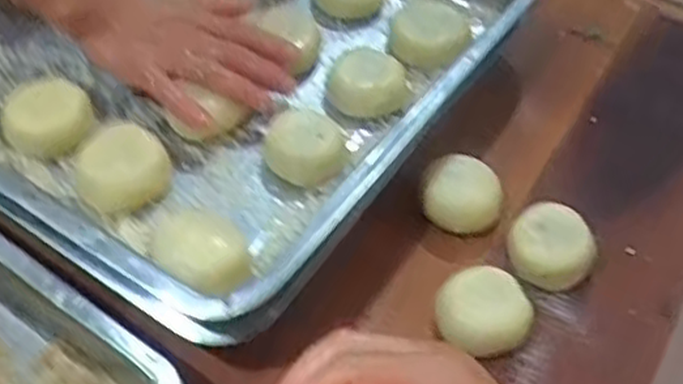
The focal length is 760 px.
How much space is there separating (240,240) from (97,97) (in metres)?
0.183

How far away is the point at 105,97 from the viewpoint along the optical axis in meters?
0.545

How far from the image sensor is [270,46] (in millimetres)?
533

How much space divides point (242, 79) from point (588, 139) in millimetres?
317

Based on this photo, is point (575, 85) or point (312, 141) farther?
point (575, 85)

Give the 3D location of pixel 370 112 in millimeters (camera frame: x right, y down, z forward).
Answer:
(21, -57, 546)

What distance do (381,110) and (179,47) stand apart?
15.0 centimetres

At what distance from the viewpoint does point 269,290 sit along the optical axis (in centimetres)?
40.2

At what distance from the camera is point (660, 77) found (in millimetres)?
617

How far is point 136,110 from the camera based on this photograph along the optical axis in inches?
21.02

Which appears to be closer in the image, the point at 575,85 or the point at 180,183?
the point at 180,183

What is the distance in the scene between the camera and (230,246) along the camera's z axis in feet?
1.433

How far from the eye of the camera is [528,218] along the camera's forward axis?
0.490 metres

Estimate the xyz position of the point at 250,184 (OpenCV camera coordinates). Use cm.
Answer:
(-6.0, -0.5, 49.6)

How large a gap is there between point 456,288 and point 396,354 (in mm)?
150

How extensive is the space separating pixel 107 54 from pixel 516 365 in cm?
33.7

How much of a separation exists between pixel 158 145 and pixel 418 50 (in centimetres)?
21.4

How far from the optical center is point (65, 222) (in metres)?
0.419

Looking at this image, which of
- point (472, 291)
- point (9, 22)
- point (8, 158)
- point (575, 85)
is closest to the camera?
point (472, 291)

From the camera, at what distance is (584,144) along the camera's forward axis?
0.664 metres

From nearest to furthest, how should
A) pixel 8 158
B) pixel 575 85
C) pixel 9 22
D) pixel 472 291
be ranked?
pixel 472 291 < pixel 8 158 < pixel 9 22 < pixel 575 85

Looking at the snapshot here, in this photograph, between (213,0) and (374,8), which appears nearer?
(213,0)

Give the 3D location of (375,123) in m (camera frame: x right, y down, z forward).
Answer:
(0.024, -0.049, 0.538)
